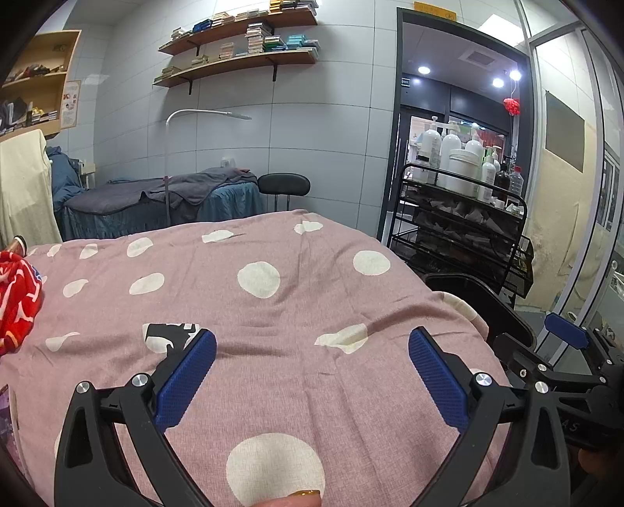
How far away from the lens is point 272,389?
182 mm

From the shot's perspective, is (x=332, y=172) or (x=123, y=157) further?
(x=123, y=157)

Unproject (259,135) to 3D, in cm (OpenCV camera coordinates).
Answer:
(-34.2, -80.1, 133.9)

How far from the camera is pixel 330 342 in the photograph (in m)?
0.27

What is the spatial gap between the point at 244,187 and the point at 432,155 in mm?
896

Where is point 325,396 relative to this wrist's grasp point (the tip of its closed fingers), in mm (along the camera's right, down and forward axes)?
(10, 75, 44)

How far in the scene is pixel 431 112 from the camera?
130.32 inches

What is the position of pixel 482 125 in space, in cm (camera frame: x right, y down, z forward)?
(322.0, -260.1, 313.8)

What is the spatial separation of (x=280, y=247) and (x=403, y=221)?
1.954 ft

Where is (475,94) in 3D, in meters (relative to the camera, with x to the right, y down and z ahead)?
(3.005, -3.117, 2.829)

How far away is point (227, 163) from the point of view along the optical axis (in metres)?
1.44

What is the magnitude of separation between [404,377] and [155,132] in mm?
2201

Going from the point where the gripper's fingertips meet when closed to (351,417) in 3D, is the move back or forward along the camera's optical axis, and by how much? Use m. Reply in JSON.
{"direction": "forward", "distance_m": 0.022}

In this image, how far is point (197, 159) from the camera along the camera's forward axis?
1.48m

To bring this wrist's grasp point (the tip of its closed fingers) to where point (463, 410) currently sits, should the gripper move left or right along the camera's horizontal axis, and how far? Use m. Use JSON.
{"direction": "right", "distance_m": 0.050}

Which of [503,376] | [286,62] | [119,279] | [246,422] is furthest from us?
[286,62]

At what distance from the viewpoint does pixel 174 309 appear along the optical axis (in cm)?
27.6

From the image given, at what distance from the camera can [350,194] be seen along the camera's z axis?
4.559 ft

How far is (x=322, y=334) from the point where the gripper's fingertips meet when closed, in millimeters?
180

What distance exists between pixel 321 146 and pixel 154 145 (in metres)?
1.42

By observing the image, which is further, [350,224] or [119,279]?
[350,224]

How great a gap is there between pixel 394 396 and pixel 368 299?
184mm

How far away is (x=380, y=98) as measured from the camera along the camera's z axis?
1097 mm

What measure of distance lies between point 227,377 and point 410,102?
15.352 feet

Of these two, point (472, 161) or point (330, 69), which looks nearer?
point (472, 161)

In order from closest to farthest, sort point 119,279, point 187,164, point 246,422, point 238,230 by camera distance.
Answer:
point 246,422
point 119,279
point 238,230
point 187,164

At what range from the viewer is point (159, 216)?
872 millimetres
